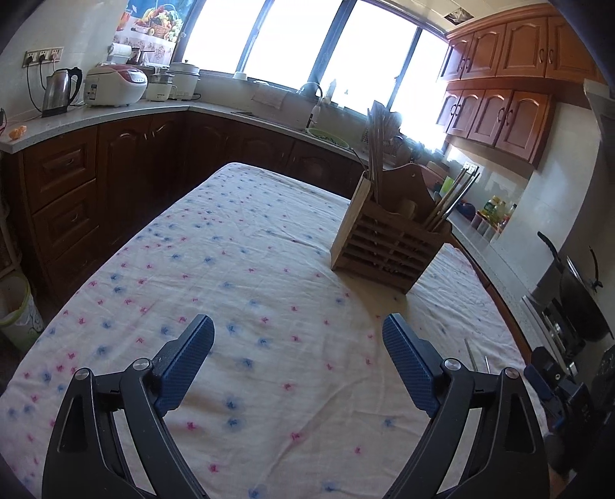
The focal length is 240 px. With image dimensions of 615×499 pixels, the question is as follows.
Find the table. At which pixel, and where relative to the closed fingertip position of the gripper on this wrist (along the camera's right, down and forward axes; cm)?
(269, 269), offset (-3.3, -1.3, 16.7)

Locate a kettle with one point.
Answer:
(62, 90)

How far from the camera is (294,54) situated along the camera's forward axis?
1.511m

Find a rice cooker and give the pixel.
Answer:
(115, 85)

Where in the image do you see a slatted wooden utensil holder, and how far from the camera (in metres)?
(388, 246), 0.319 metres

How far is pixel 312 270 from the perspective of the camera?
32.9 cm

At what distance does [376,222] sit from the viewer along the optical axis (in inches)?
11.91

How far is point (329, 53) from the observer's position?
1.463m

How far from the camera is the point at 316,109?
1.496 m

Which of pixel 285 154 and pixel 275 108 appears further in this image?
pixel 275 108

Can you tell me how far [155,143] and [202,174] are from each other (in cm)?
41.6

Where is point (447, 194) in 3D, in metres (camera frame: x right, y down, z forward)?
(0.250, -0.095, 0.324)

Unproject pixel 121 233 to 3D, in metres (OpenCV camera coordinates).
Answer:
(-0.931, -0.100, 1.014)

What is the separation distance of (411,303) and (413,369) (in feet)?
1.011

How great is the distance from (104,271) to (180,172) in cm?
145.0

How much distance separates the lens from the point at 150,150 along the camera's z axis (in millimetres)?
1006

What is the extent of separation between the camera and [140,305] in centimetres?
18.7

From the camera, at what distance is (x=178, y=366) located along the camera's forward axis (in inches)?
2.83

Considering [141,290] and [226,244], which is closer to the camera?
[141,290]

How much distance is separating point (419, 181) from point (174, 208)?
38.6 centimetres

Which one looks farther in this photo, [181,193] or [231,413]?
[181,193]
